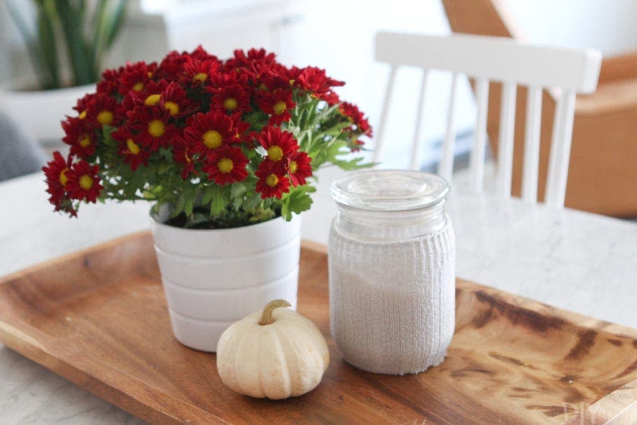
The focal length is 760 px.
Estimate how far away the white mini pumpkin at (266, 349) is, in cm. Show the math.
Edge pixels: (216, 350), (329, 350)
Actual size ≈ 9.1 cm
Size in the image = 329 - 216 = 113 px
Depth = focal length · actual size / size in the image = 760 · 9.1 / 113 = 61.2 cm
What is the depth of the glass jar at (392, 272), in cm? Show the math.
Edge pixels: (392, 169), (392, 375)
Actual size ≈ 17.2 cm
Size in the image = 375 - 169 = 206 px
Depth = focal length · actual size / size in the image = 760 · 17.2 / 206 = 63.5 cm
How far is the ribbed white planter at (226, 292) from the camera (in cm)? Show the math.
Edge pixels: (155, 255), (300, 255)
Actual size ≈ 13.4 cm
Size in the image = 300 - 155 = 145 px
Depth = focal length · actual size / size in the image = 760 · 13.4 / 145 = 70.2 cm
